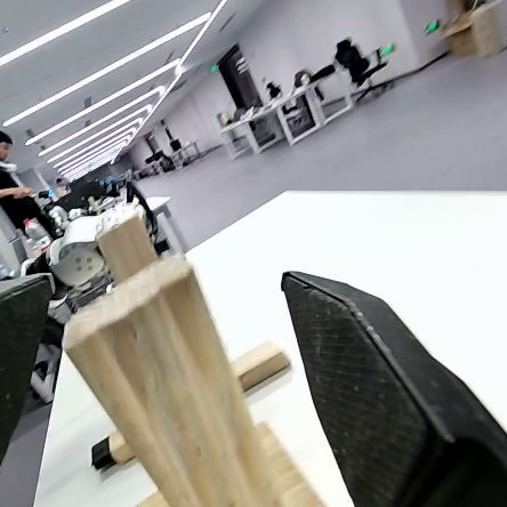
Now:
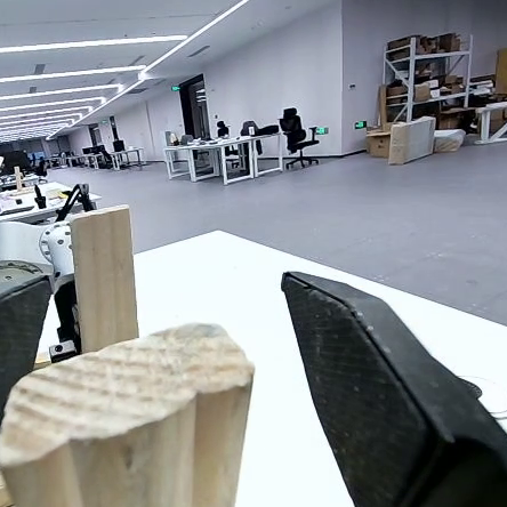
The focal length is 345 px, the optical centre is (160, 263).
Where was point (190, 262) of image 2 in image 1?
[261, 227]
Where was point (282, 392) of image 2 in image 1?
hidden
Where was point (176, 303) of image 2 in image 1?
[254, 266]
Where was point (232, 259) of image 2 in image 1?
[303, 212]
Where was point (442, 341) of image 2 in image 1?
out of view
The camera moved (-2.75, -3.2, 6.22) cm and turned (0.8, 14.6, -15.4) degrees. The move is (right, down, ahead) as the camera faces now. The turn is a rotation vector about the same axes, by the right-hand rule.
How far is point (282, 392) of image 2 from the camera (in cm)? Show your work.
In image 1: hidden, so can't triangulate
Depth by eye ≈ 36.4 cm
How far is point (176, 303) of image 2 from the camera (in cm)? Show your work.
In image 1: (254, 266)
Lens distortion: small
Without the rotation = (254, 266) rotated by (-0.8, -14.6, 15.4) degrees = (160, 283)
Disparity in y = 283 - 303 = -20 px
Pixels from centre = 283 - 263 = 20 px
Depth = (focal length * move down - pixels from centre * move ahead) / disparity = (345 * (-3.2) - 20 * 6.22) / (-20) = (-1104 - 124.4) / (-20) = -1228.4 / (-20) = 61.4 cm
